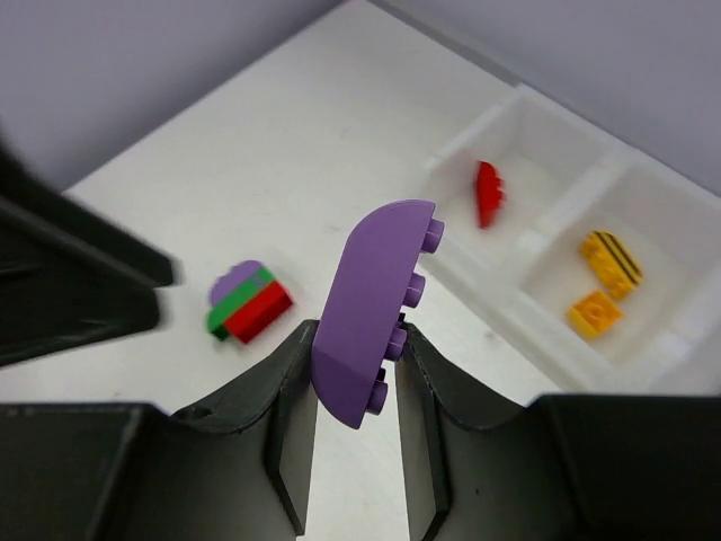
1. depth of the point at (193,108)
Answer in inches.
23.0 in
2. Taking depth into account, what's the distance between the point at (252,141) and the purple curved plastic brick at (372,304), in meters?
0.474 m
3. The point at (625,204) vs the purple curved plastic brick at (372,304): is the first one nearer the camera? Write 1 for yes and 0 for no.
0
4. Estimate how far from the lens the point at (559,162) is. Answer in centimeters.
45.0 cm
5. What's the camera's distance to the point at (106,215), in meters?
0.515 m
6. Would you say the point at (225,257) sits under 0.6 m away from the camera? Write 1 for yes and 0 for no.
1
